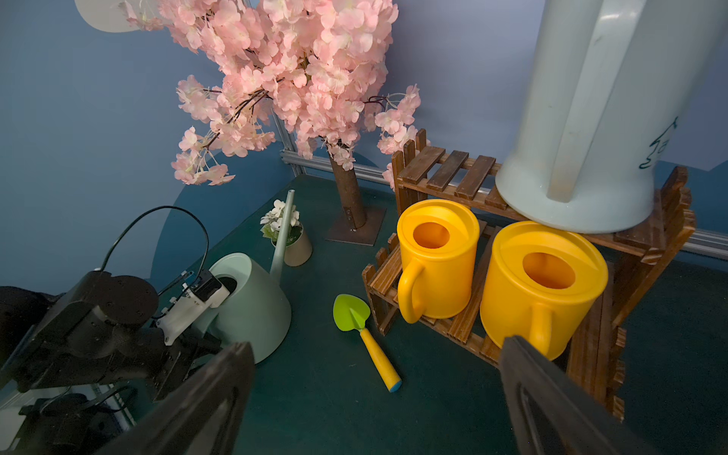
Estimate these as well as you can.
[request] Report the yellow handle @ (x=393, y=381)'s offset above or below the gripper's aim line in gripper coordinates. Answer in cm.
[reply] 32.3 cm down.
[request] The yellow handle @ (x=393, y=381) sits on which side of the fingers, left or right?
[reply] Right.
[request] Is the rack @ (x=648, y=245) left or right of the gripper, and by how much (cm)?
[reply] 26.4 cm to the right.
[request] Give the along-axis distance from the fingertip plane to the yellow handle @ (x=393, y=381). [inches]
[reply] 7.8 in.
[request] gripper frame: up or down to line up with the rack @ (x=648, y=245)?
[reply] Down.
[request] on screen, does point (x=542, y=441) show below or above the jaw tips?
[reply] Below.
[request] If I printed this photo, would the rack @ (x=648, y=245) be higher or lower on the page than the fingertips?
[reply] Higher.
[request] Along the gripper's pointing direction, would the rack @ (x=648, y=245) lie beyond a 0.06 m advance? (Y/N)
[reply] Y.
